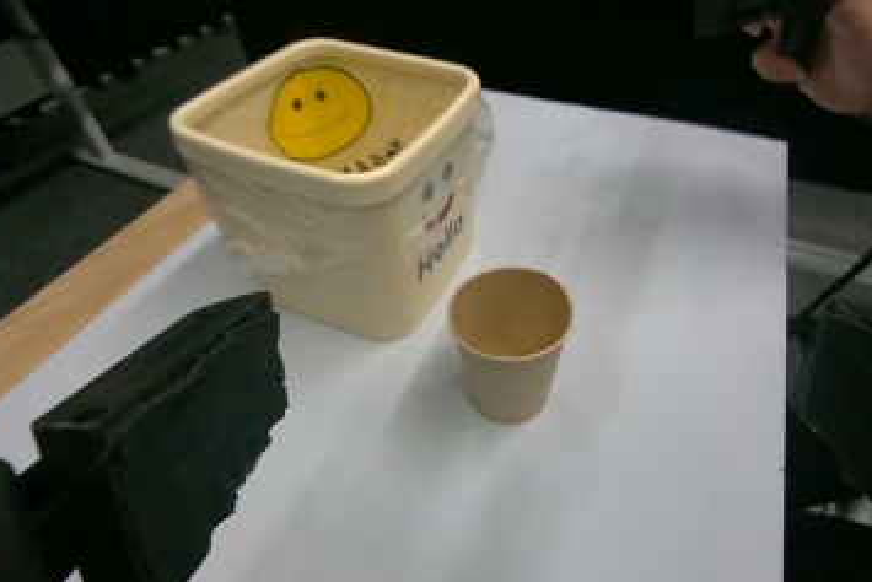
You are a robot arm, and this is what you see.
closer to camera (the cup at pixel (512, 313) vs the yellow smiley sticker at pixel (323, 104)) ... The cup.
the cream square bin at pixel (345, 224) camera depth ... 30.7 cm.
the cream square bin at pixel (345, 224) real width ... 20.0 cm.
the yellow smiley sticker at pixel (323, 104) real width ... 8.0 cm.
